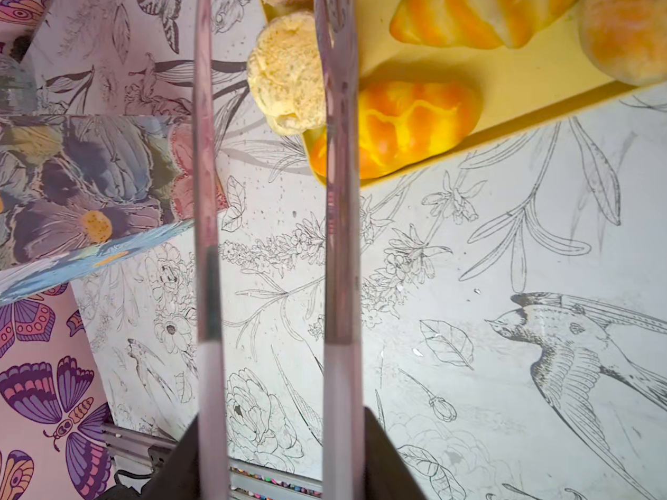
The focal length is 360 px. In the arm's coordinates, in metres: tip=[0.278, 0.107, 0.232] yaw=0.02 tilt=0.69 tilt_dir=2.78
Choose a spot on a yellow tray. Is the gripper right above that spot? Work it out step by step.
Yellow tray: pixel (539, 82)
Spot straight below the gripper: (469, 241)
Gap right in the image ≈ 0.031 m
Gap up in the image ≈ 0.102 m
Image right, in the arm's axes = (cos(yaw), sin(yaw)) = (cos(0.02), sin(0.02)) = (1.000, 0.020)
Image up, in the arm's axes = (-sin(yaw), cos(yaw)) = (-0.020, 1.000)
Move = gap right × image right + gap up × image up = 0.031 × (1.000, 0.020) + 0.102 × (-0.020, 1.000) = (0.029, 0.103) m
New position = tip + move = (0.278, 0.107) + (0.029, 0.103) = (0.307, 0.210) m
Distance to move = √(0.029² + 0.103²) = 0.107 m
Lined up (within 0.02 m)? 0.107 ≥ 0.02, so no
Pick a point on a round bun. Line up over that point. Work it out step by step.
Round bun: pixel (285, 65)
Spot straight below the gripper: (469, 241)
Gap right in the image ≈ -0.126 m
Gap up in the image ≈ 0.120 m
Image right, in the arm's axes = (cos(yaw), sin(yaw)) = (cos(0.02), sin(0.02)) = (1.000, 0.020)
Image up, in the arm's axes = (-sin(yaw), cos(yaw)) = (-0.020, 1.000)
Move = gap right × image right + gap up × image up = -0.126 × (1.000, 0.020) + 0.120 × (-0.020, 1.000) = (-0.128, 0.117) m
New position = tip + move = (0.278, 0.107) + (-0.128, 0.117) = (0.150, 0.224) m
Distance to move = √((-0.128)² + 0.117²) = 0.173 m
Lined up before the move (within 0.02 m)? 0.173 ≥ 0.02, so no
